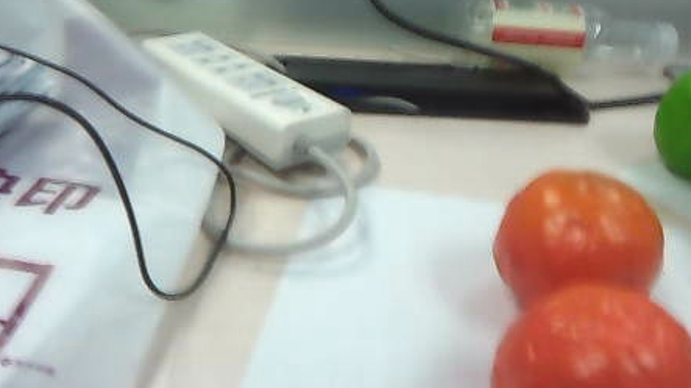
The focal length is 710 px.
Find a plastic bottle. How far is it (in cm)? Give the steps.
Position in the image: (565, 36)
Edges: (470, 26), (676, 51)
Size in the image = √((676 - 470)² + (51 - 26)²) = 208 px
Real size ≈ 19.5 cm
Depth = focal length · real size / size in the image = 710 · 19.5 / 208 = 66.6 cm
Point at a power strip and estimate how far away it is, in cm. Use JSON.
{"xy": [267, 112], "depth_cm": 44.3}
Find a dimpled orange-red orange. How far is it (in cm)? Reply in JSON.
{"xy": [599, 387], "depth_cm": 23.3}
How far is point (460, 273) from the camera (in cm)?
38.3
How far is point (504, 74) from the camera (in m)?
0.617
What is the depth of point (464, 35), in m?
0.624
